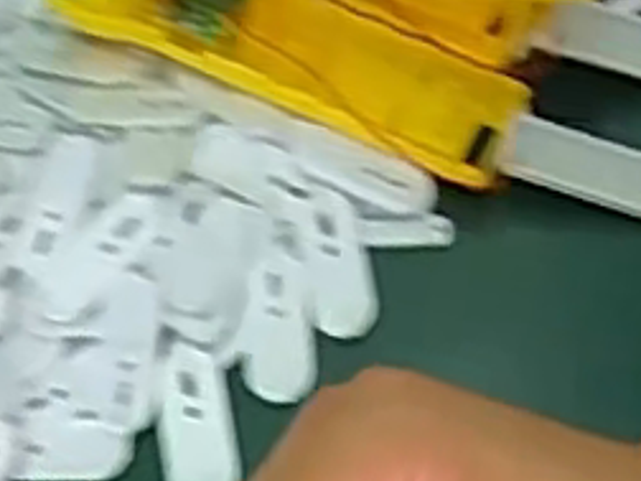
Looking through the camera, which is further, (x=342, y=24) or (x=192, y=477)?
(x=342, y=24)

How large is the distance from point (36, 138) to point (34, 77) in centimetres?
3.0

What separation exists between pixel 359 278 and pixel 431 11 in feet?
0.299

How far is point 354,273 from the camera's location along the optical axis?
1.582 ft

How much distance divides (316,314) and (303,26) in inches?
3.98

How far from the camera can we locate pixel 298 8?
507mm

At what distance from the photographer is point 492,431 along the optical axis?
292 millimetres

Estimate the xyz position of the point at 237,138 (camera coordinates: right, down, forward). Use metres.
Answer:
(-0.027, -0.034, 0.498)

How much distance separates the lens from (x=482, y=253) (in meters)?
0.490

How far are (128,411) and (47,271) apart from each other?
5.2cm

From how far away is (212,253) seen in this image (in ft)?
1.582

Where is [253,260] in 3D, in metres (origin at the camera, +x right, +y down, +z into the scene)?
(-0.021, 0.006, 0.481)

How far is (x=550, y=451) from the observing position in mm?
298

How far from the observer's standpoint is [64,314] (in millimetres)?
474

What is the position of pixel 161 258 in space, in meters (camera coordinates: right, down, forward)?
(-0.050, 0.006, 0.479)

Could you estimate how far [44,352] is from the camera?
472 millimetres

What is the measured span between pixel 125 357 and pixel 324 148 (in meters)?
0.094

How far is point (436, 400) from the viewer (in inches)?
11.29
